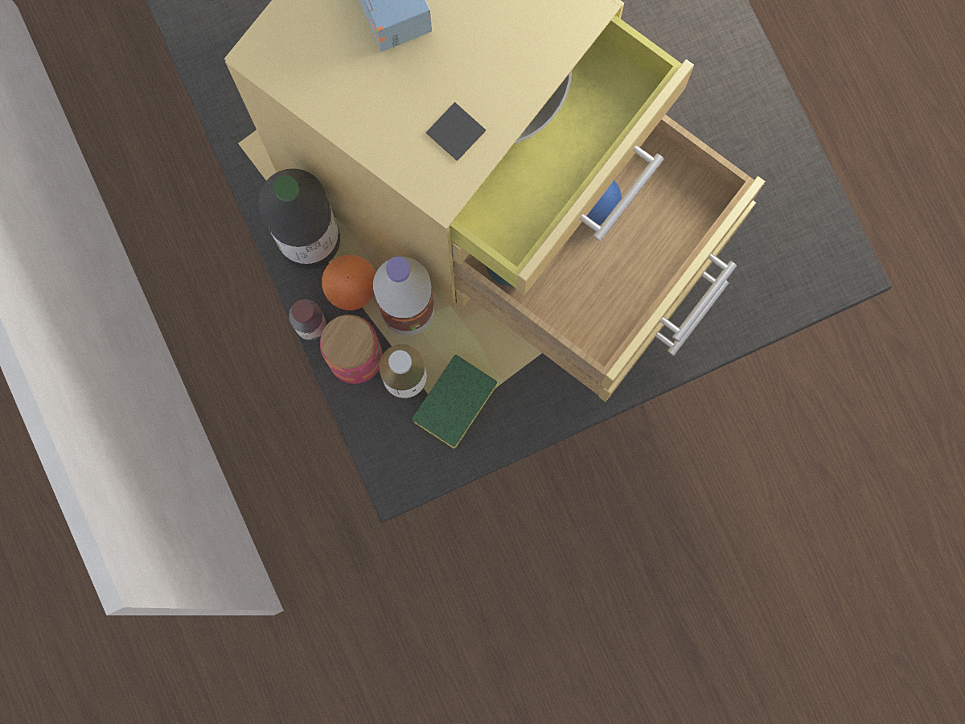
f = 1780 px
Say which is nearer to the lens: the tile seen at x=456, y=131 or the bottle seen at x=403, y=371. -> the tile
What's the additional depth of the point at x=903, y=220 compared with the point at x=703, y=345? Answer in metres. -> about 0.97 m
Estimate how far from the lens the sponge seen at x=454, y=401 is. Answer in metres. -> about 2.48 m
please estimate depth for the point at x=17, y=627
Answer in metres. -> about 3.38 m
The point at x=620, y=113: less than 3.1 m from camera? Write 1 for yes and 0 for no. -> 1
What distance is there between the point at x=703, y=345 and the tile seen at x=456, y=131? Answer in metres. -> about 0.65 m
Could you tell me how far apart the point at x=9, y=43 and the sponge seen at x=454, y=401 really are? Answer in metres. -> about 1.21 m
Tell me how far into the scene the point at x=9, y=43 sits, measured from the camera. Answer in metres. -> about 3.14 m
